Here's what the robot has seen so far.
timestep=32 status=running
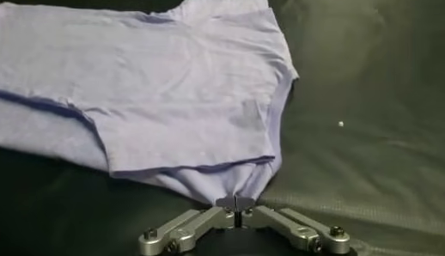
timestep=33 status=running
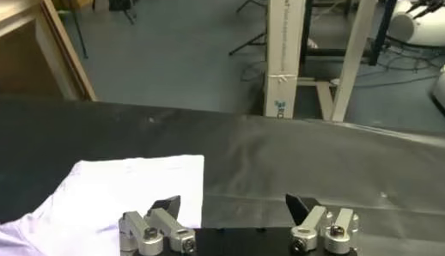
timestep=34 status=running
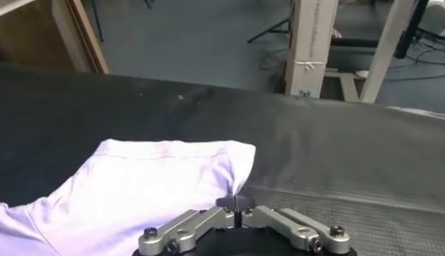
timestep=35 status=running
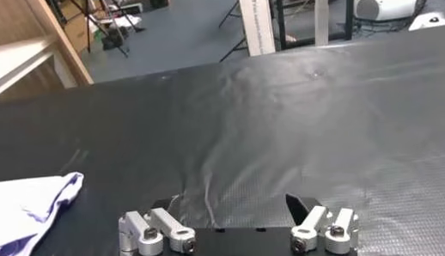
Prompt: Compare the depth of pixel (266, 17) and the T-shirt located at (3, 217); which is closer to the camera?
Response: T-shirt located at (3, 217)

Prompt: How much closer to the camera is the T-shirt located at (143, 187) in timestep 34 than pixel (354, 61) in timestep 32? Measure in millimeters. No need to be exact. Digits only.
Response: 129

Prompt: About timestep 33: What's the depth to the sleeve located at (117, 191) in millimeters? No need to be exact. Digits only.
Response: 296

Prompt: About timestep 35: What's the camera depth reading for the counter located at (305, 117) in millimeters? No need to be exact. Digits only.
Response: 370

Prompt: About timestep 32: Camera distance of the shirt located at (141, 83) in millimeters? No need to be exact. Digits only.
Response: 355

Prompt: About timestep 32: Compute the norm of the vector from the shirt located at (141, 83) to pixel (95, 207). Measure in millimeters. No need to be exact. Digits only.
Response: 164

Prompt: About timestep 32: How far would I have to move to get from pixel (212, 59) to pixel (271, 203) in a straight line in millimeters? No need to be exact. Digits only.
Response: 219

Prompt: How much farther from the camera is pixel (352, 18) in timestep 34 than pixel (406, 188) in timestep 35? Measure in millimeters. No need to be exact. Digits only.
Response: 2215

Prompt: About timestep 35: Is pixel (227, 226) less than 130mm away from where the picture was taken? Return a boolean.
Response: false

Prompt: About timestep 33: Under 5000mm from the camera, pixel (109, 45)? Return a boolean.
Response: true

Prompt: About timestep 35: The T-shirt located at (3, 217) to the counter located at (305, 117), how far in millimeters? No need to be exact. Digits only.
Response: 392

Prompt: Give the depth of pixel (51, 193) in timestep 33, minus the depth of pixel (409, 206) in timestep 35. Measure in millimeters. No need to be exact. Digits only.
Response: 58

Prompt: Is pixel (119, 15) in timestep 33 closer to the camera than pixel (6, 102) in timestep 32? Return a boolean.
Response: false

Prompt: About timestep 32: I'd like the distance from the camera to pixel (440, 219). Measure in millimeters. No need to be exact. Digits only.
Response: 227

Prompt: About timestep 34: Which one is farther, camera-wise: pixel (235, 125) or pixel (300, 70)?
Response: pixel (300, 70)

